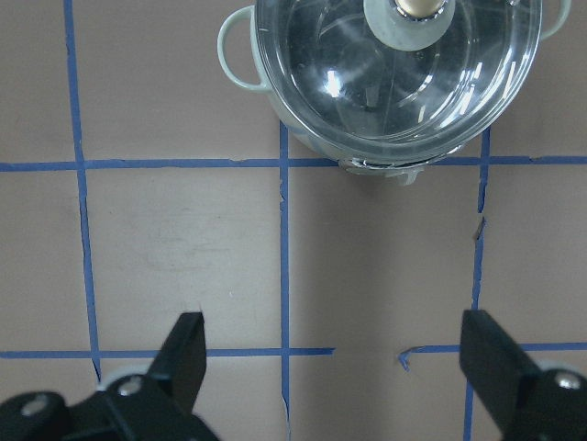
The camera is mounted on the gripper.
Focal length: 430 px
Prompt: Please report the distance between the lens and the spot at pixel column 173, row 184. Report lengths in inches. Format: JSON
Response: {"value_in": 20.3}

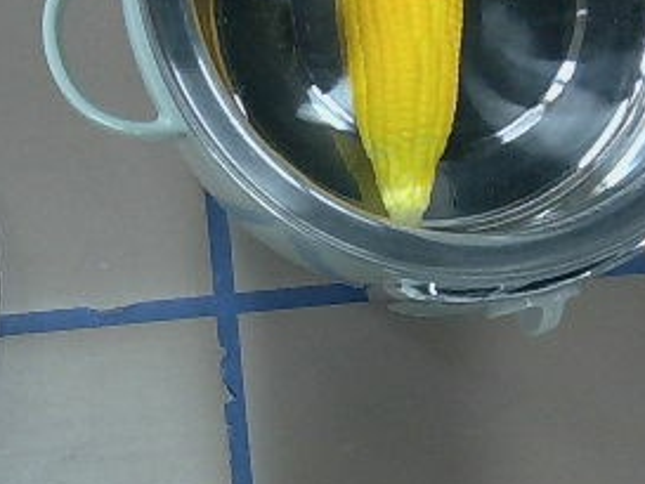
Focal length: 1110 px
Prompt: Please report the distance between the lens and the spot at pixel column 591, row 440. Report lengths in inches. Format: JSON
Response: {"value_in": 21.0}

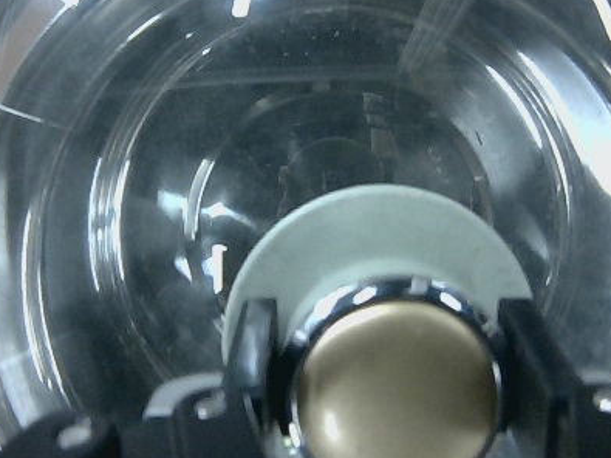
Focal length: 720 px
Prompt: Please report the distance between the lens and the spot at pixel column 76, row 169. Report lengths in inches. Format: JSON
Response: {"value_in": 8.6}

